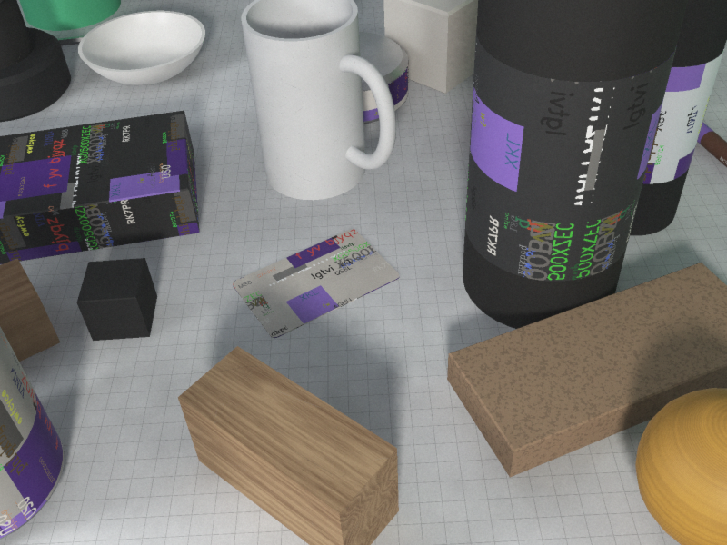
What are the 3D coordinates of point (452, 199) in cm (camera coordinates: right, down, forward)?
(5.8, -4.8, 52.3)

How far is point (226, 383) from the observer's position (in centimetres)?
35.6

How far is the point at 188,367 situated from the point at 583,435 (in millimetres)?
207

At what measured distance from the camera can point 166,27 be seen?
68.0 cm

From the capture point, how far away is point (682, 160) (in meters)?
0.456

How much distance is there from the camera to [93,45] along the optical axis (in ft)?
2.149

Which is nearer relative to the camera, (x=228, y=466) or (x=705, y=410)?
(x=705, y=410)

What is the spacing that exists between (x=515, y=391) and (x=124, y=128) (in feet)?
1.045

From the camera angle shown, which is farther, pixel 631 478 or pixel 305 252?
pixel 305 252

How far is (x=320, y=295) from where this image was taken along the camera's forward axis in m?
0.463

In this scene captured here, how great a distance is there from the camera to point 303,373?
0.423m

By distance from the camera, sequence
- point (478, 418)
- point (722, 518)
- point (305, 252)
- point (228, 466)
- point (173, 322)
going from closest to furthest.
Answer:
point (722, 518) → point (228, 466) → point (478, 418) → point (173, 322) → point (305, 252)

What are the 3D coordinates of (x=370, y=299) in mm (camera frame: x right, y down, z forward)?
(4, 15, 460)

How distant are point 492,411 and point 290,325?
0.130 metres

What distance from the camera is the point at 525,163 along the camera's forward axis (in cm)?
36.5

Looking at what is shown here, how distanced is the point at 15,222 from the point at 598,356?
0.341 meters

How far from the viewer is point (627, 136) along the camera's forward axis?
35.3 centimetres
